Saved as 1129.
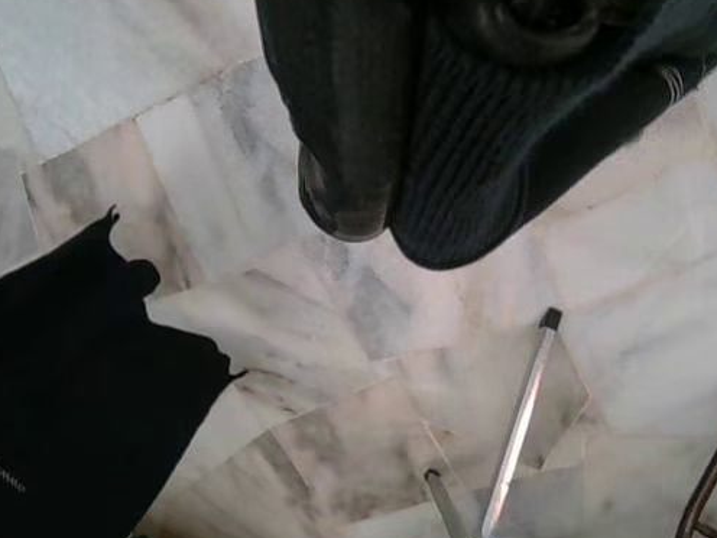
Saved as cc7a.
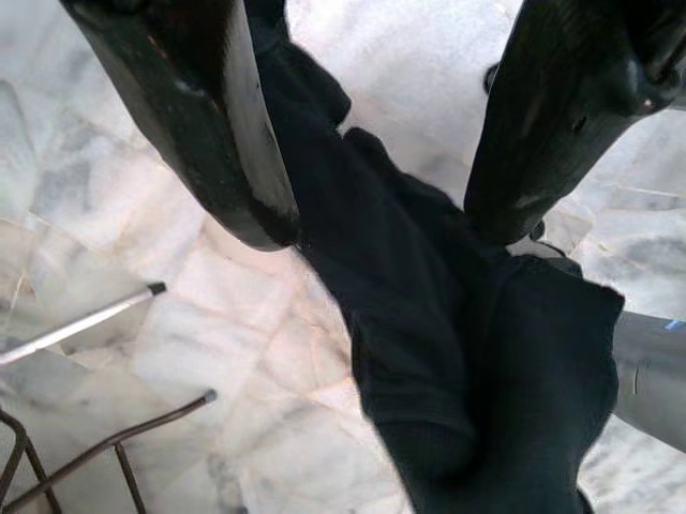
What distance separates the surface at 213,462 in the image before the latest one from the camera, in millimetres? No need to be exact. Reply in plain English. The estimated depth of the surface at 213,462 in the image before the latest one from the camera is 1252 millimetres.
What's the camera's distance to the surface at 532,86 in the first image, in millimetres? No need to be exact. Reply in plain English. In camera coordinates, the surface at 532,86 in the first image has a depth of 87 millimetres.
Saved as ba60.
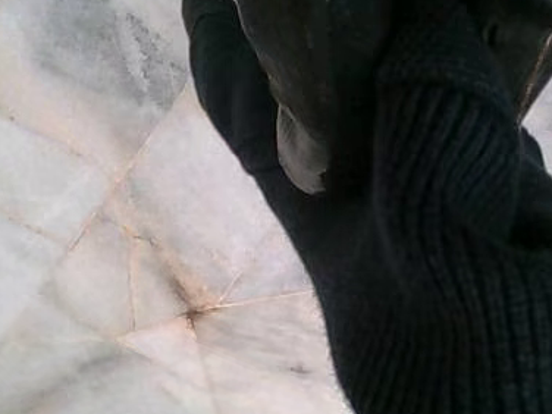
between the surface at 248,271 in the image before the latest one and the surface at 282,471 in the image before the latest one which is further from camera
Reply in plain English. Of the surface at 248,271 in the image before the latest one and the surface at 282,471 in the image before the latest one, the one farther from the camera is the surface at 282,471 in the image before the latest one.
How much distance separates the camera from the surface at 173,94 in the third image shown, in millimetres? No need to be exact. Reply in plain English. In camera coordinates, the surface at 173,94 in the third image shown has a depth of 838 millimetres.
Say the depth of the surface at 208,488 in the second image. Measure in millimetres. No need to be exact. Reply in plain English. The range from the camera to the surface at 208,488 in the second image is 1131 millimetres.
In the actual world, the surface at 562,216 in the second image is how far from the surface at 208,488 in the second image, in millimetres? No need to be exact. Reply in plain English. From the surface at 562,216 in the second image to the surface at 208,488 in the second image it is 1089 millimetres.
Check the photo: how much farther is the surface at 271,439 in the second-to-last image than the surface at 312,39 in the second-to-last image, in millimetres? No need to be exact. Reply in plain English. Along the depth axis, the surface at 271,439 in the second-to-last image lies beyond the surface at 312,39 in the second-to-last image by 328 millimetres.
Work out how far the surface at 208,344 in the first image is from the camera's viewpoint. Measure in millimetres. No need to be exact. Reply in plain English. From where the picture was taken, the surface at 208,344 in the first image is about 877 millimetres away.
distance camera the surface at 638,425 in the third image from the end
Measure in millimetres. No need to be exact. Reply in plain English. From the lens, the surface at 638,425 in the third image from the end is about 893 millimetres away.
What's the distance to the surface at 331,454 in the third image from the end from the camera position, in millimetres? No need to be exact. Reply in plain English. The range from the camera to the surface at 331,454 in the third image from the end is 1140 millimetres.
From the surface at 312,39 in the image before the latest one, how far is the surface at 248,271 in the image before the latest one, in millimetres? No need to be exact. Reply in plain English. The surface at 312,39 in the image before the latest one and the surface at 248,271 in the image before the latest one sit about 464 millimetres from each other.
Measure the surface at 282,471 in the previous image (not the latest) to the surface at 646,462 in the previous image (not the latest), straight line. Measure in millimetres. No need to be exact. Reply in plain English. Straight-line distance, the surface at 282,471 in the previous image (not the latest) to the surface at 646,462 in the previous image (not the latest): 901 millimetres.
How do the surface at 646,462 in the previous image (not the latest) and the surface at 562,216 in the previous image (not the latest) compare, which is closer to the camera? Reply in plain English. Comparing the surface at 646,462 in the previous image (not the latest) and the surface at 562,216 in the previous image (not the latest), the smaller distance from the camera belongs to the surface at 562,216 in the previous image (not the latest).
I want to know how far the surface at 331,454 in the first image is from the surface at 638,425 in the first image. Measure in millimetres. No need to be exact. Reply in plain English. Measured in 3D, the distance from the surface at 331,454 in the first image to the surface at 638,425 in the first image is 569 millimetres.
